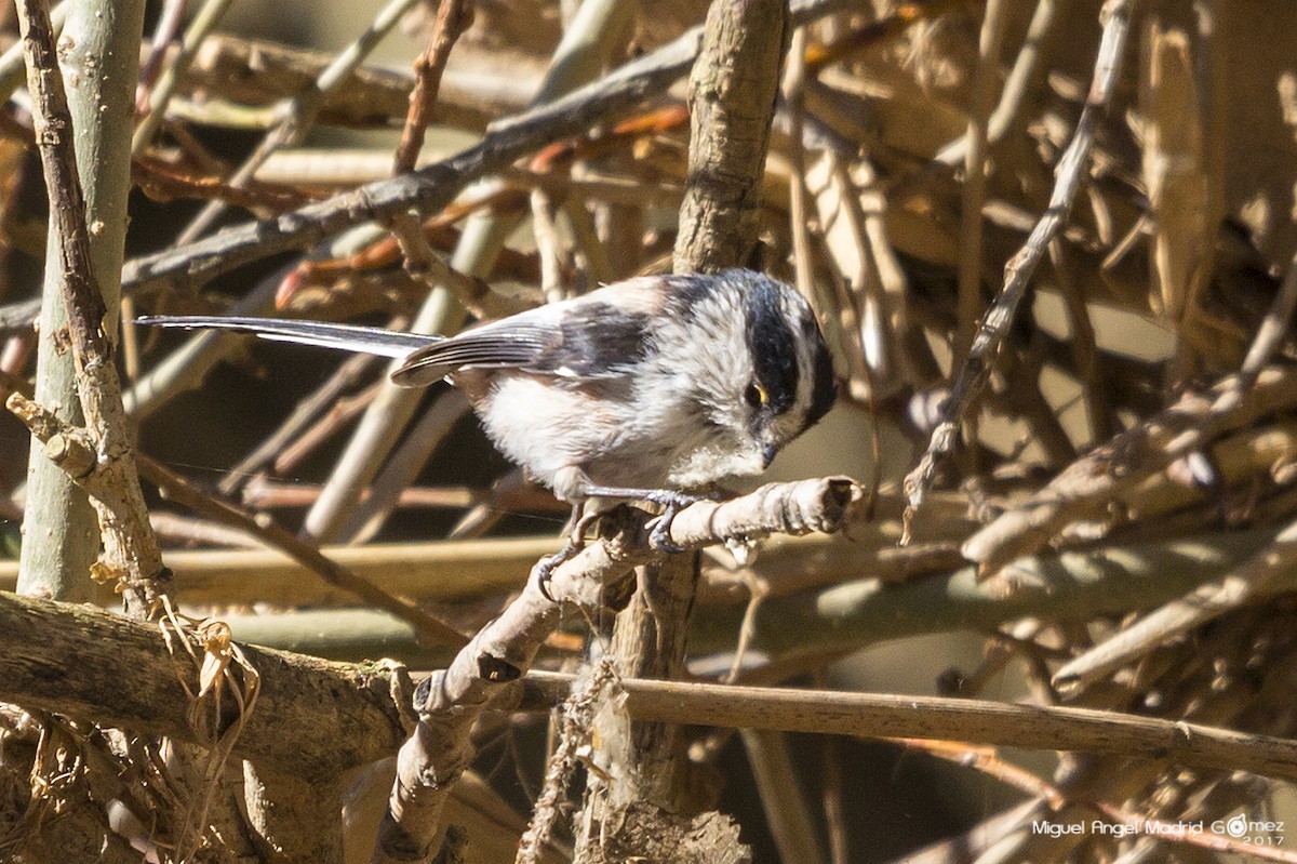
[request] length the twig at x=297, y=552 please
(Unit: mm) Return JSON.
[reply] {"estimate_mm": 73}
[request] What's the camera's distance to the twig at x=297, y=552, in mm? Return JSON.
[reply] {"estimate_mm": 376}
